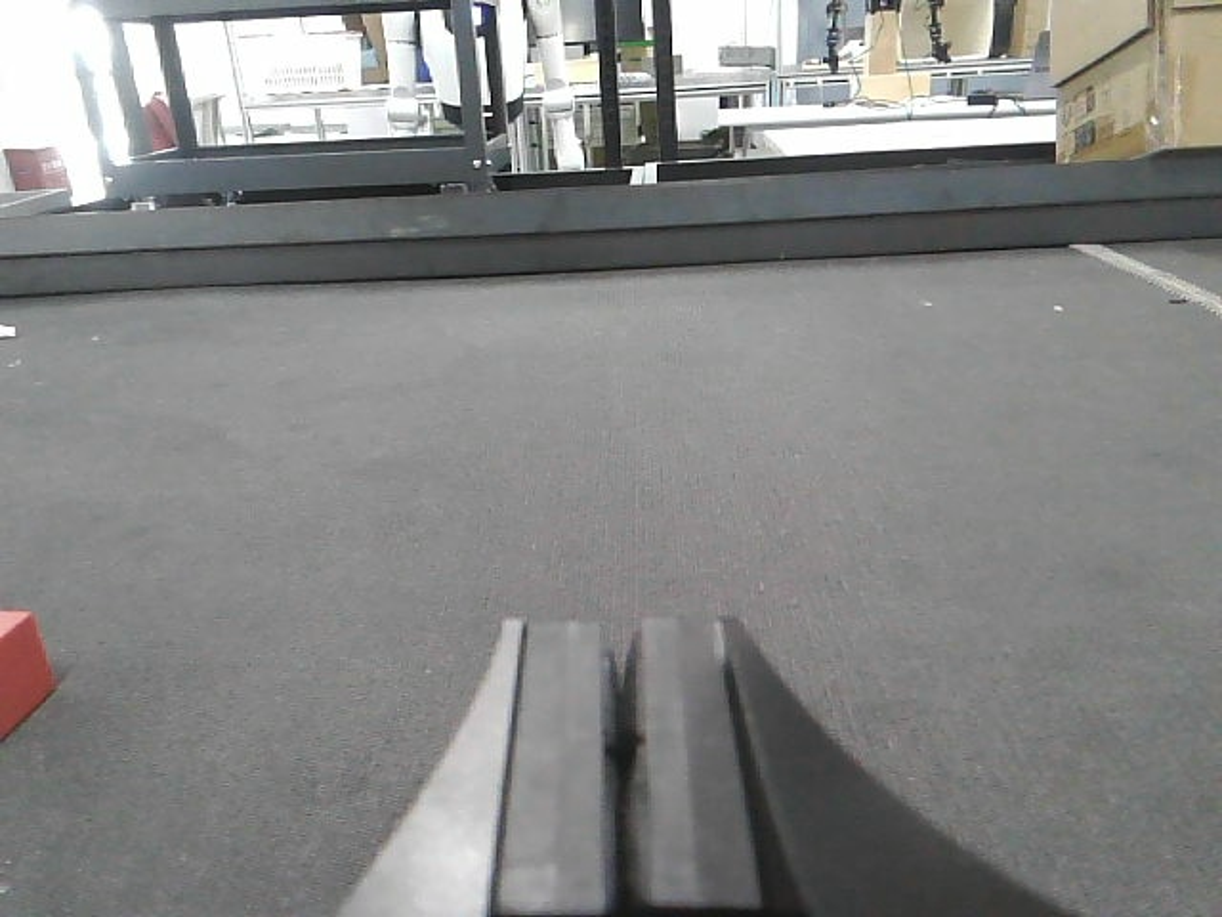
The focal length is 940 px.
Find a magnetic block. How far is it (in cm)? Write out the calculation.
Location: (21, 669)
Endpoints: (28, 612), (28, 717)
Size in pixels = 717 - 612 = 105 px
True size ~ 3.8 cm
Depth = focal length * true size / size in pixels = 940 * 3.8 / 105 = 34.0 cm
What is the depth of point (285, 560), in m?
0.440
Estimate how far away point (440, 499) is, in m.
0.489
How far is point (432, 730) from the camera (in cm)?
32.5
